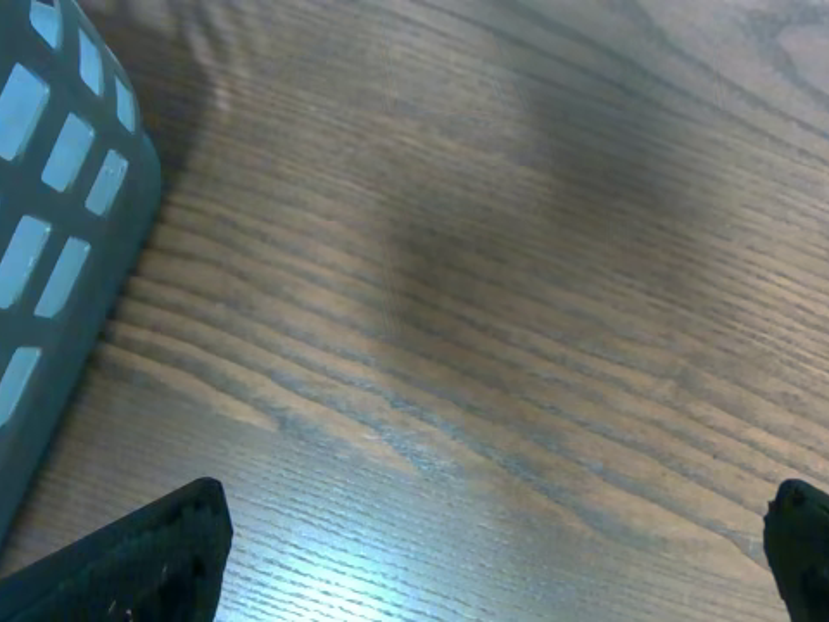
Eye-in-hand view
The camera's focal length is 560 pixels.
(1) Please estimate how far the grey plastic lattice basket at column 49, row 161 lies ahead of the gripper tips along its pointing axis. [centimeters]
Solution: 8.7
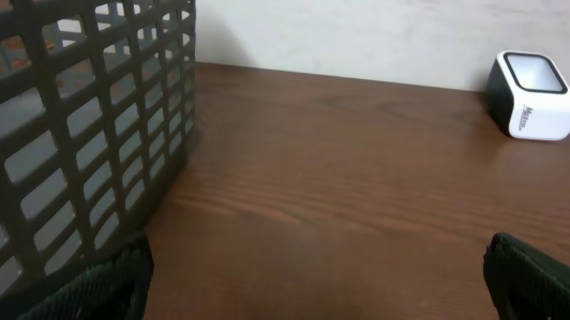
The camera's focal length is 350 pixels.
(2) Please estimate how far the grey plastic lattice basket at column 85, row 14 lies ahead of the gripper tips along its pointing axis. [centimeters]
Solution: 11.1
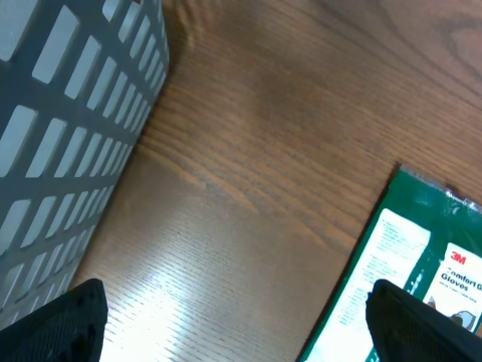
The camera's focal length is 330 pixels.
(3) Please estimate how far the grey basket at column 40, row 70 lies ahead of the gripper tips along its pointing axis. [centimeters]
Solution: 4.4
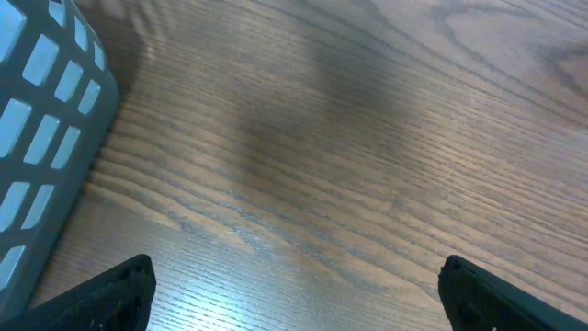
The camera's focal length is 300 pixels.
(4) Please estimate how far the grey plastic lattice basket at column 58, row 85 lies ahead of the gripper tips along its pointing axis. [centimeters]
Solution: 8.7
